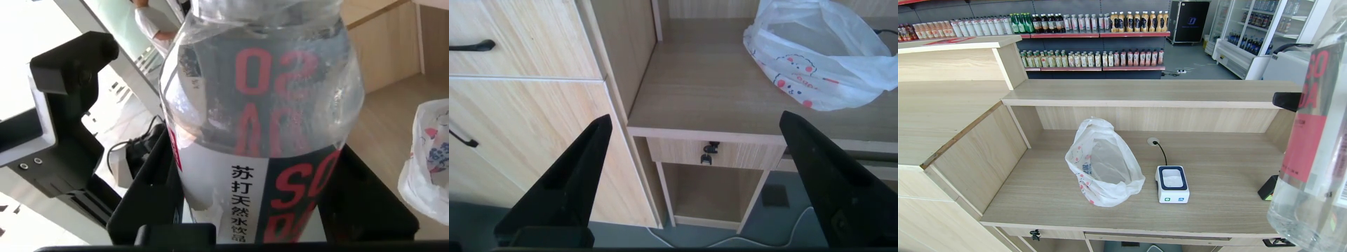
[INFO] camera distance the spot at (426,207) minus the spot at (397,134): -23.3 centimetres.
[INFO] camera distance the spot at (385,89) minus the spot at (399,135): 13.0 centimetres.
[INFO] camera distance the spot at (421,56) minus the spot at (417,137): 14.7 centimetres.
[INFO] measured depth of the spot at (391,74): 73.0 centimetres.
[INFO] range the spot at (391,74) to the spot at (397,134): 21.7 centimetres.
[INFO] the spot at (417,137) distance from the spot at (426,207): 20.2 centimetres.
